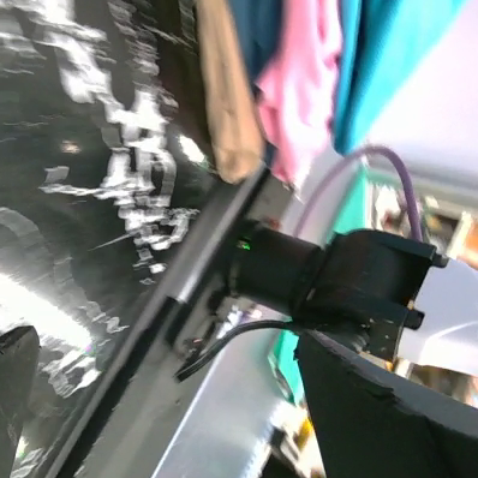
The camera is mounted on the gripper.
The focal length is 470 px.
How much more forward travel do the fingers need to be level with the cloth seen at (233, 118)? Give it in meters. 0.183m
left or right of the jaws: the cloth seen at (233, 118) right
